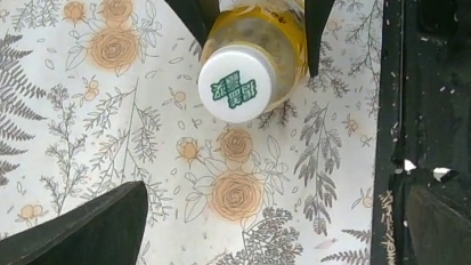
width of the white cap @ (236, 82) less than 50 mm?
yep
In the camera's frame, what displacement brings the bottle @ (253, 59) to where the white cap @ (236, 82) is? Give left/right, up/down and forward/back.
left by 7 mm, down by 8 mm, forward by 3 mm
